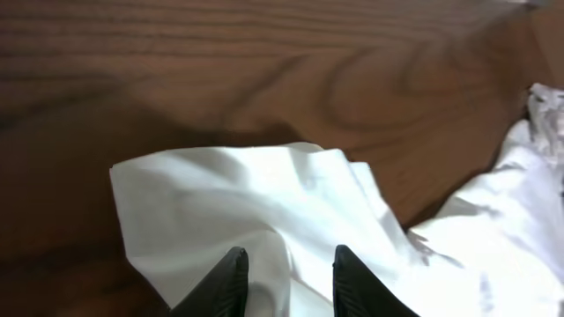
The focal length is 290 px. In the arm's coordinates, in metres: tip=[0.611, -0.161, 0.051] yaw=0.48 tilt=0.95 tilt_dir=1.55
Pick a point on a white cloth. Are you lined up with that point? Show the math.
White cloth: pixel (285, 202)
Where the gripper would land if it went straight down: (219, 259)
Error right in the image ≈ 0.026 m
Error up in the image ≈ 0.028 m
Image right, in the arm's axes = (cos(yaw), sin(yaw)) = (cos(0.48), sin(0.48)) = (0.887, 0.462)
Image up, in the arm's axes = (-sin(yaw), cos(yaw)) = (-0.462, 0.887)
Move = error right · image right + error up · image up = 0.026 · (0.887, 0.462) + 0.028 · (-0.462, 0.887) = (0.010, 0.037) m
Goal = tip + move = (0.611, -0.161) + (0.010, 0.037) = (0.621, -0.124) m
Distance to move = √(0.010² + 0.037²) = 0.038 m
Lined up (within 0.02 m)? 0.038 ≥ 0.02, so no
